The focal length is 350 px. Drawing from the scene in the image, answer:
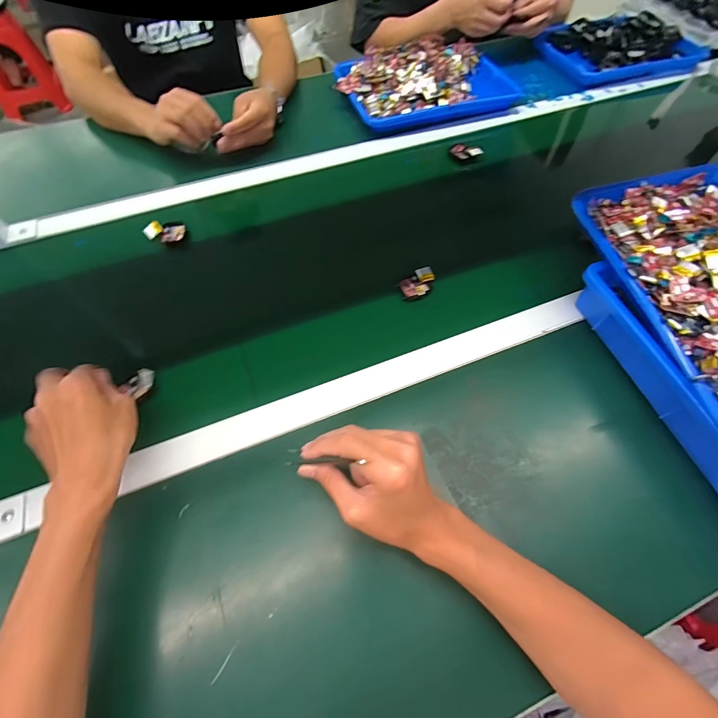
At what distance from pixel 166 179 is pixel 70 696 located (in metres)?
0.717

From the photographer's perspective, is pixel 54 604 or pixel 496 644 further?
pixel 496 644

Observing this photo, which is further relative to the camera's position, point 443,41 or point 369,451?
point 443,41

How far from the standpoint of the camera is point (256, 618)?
316mm

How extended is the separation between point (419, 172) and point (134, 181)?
53.4 cm

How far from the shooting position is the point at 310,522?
13.91 inches

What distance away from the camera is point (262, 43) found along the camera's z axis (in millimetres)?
773

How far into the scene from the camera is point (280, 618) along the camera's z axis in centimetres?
31.6

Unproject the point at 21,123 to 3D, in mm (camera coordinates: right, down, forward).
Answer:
(-1841, -1288, 1937)

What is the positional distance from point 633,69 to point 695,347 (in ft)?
2.428

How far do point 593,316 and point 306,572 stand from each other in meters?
0.444

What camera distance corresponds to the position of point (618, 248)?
40.9 centimetres

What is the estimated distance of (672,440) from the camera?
0.393m

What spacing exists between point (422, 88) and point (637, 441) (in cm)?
70.9

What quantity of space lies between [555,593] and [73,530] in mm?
383

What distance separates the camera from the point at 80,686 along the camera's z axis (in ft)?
0.830

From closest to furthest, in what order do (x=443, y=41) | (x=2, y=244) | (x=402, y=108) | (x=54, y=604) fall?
1. (x=54, y=604)
2. (x=2, y=244)
3. (x=402, y=108)
4. (x=443, y=41)

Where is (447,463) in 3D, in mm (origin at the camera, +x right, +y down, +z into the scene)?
(95, 113, 381)

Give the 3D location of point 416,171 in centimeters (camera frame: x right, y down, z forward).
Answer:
(10.4, -33.8, 63.9)

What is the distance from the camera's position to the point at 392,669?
30.4cm

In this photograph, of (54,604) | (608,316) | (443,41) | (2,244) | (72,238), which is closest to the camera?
(54,604)

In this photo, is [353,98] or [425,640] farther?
[353,98]

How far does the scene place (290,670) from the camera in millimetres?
298
